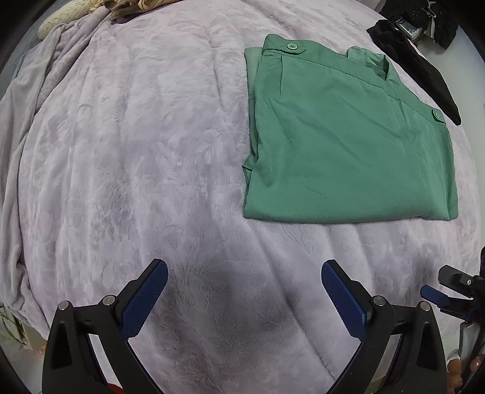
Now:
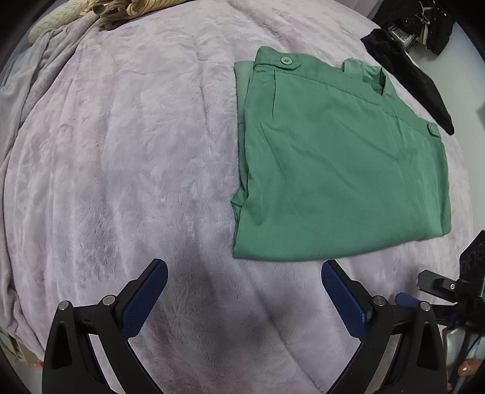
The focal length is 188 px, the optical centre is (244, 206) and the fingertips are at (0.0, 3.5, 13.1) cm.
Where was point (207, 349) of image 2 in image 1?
[214, 310]
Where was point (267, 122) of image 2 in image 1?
[275, 97]
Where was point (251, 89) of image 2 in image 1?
[260, 71]
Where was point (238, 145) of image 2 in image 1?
[249, 117]
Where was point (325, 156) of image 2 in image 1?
[329, 128]
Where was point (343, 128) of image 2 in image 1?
[346, 106]
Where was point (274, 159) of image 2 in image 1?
[281, 128]
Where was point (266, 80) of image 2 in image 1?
[274, 63]
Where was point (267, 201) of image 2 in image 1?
[275, 165]
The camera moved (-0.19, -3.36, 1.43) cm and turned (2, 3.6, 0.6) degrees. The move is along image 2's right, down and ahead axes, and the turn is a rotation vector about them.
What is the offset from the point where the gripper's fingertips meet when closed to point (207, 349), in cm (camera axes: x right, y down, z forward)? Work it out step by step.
In image 1: (214, 310)
Lens distortion: too large to triangulate
Estimated depth ≈ 15.1 cm
Right of the camera ≈ -3.8 cm
Down from the camera ≈ 14.9 cm
From the fingertips = (right, down, depth) - fingertips = (-3.8, 14.9, 15.1) - (0.0, 3.5, 13.1) = (-3.8, 11.4, 2.0) cm
Would the fingertips close on that exact spot? no
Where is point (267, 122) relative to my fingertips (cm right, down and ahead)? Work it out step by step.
In image 1: (275, 97)
Lens distortion: too large to triangulate
Estimated depth ≈ 20.3 cm
Right of the camera ≈ 2.8 cm
Down from the camera ≈ -9.9 cm
From the fingertips = (right, down, depth) - fingertips = (2.8, -9.9, 20.3) - (0.0, 3.5, 13.1) = (2.8, -13.4, 7.2) cm
Would the fingertips close on that exact spot? no
